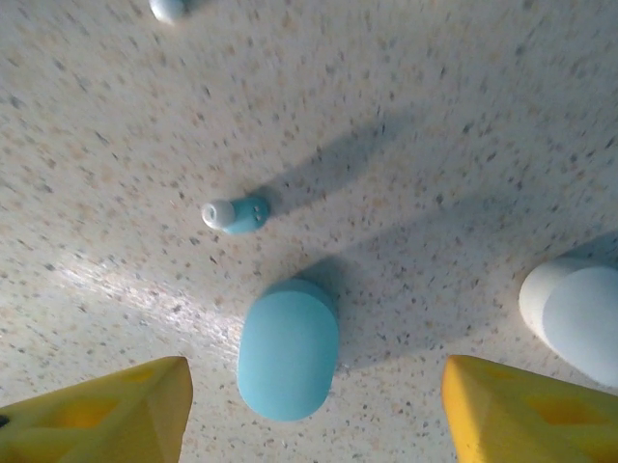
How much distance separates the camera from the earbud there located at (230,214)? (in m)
0.151 m
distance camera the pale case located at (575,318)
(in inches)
5.8 in
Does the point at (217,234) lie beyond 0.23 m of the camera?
no
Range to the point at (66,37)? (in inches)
6.2 in
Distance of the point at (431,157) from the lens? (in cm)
16.2 cm
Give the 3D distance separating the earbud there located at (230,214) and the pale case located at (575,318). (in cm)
14.1 cm
